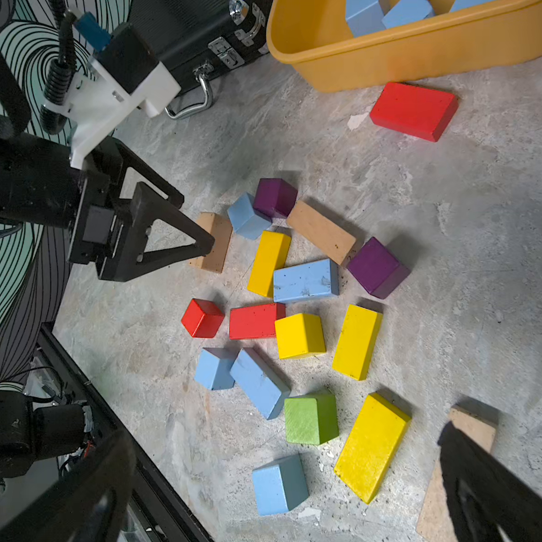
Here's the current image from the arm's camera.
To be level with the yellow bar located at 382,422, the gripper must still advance 3.3 in.
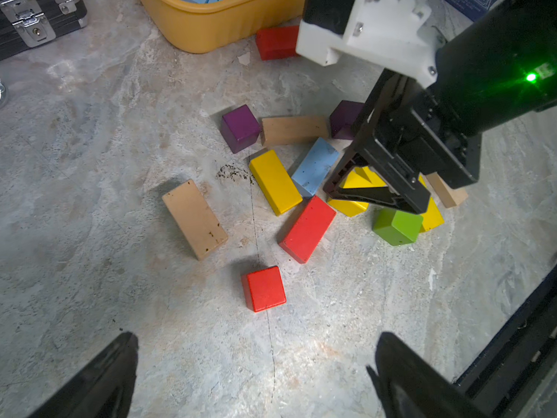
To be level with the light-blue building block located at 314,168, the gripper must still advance 7.4 in.
